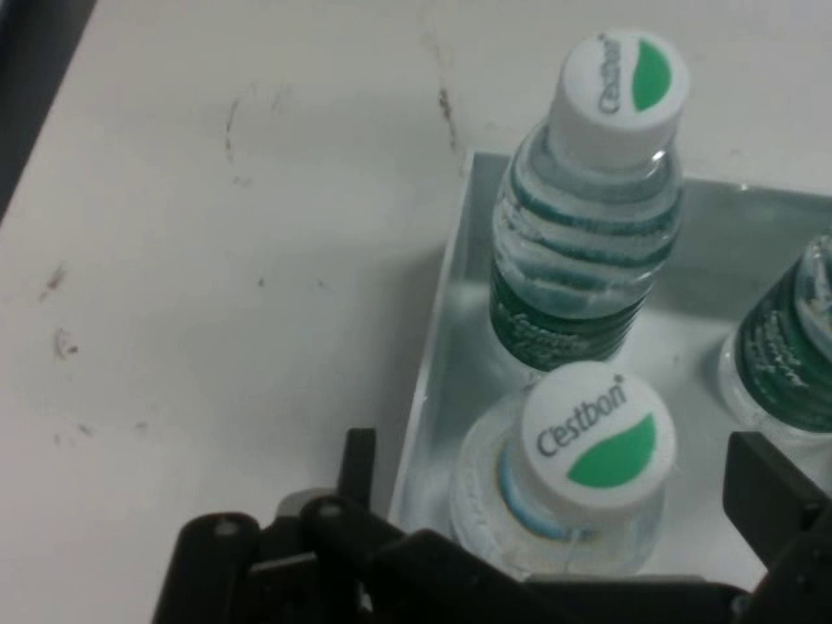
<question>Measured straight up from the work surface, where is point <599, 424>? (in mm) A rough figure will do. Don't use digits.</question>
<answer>One hundred ninety-two millimetres</answer>
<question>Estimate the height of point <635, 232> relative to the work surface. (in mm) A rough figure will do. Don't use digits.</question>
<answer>One hundred forty millimetres</answer>
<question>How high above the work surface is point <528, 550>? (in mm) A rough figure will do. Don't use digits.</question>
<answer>One hundred forty-one millimetres</answer>
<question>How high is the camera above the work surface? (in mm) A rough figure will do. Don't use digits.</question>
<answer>Three hundred fifty-two millimetres</answer>
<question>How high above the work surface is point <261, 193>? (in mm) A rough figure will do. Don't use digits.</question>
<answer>Zero millimetres</answer>
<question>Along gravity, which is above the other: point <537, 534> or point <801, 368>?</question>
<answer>Point <537, 534></answer>
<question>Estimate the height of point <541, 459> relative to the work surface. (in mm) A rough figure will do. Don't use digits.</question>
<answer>One hundred ninety-one millimetres</answer>
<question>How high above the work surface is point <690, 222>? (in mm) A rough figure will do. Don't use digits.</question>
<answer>Forty-four millimetres</answer>
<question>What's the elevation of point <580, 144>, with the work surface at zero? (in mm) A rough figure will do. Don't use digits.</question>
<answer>One hundred seventy-seven millimetres</answer>
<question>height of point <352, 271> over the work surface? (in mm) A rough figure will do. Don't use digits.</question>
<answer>Zero millimetres</answer>
